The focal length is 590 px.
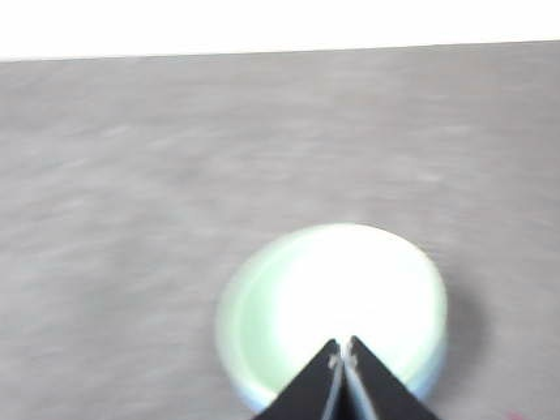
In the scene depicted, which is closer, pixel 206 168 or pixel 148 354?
pixel 148 354

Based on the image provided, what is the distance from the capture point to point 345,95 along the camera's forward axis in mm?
701

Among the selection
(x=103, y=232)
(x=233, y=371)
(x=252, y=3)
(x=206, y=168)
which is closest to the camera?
(x=233, y=371)

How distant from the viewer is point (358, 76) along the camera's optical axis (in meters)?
0.729

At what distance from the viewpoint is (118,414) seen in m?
0.439

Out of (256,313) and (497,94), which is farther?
(497,94)

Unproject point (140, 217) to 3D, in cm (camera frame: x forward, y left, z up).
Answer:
(61.6, 14.0, -0.8)

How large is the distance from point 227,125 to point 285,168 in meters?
0.123

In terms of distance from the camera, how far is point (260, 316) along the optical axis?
15.56 inches

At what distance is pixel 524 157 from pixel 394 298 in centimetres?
23.9

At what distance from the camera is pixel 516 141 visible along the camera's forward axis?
562 mm

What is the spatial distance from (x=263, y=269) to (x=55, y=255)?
11.29 inches

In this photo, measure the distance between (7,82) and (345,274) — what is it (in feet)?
2.378

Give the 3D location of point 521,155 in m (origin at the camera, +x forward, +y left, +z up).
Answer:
(0.544, -0.229, 0.052)

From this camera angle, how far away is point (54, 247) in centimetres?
60.9

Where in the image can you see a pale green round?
(330, 301)

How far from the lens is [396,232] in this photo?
511 mm

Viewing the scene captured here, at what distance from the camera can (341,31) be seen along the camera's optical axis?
779mm
